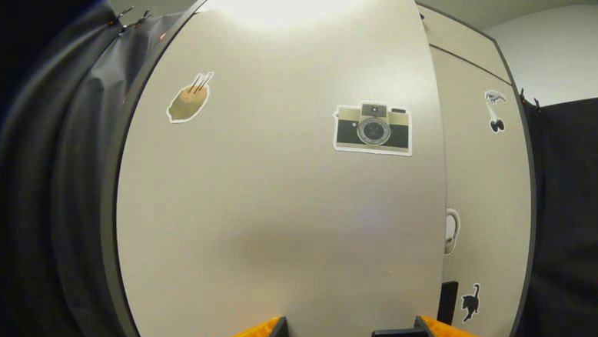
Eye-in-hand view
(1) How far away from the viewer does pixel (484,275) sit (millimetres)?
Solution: It's 208 millimetres away.
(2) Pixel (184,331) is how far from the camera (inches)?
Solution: It's about 4.9 inches away.
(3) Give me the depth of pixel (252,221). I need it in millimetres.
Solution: The camera is 140 millimetres from pixel (252,221).
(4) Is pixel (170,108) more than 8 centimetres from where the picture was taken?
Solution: Yes.
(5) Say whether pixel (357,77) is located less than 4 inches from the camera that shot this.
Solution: No.
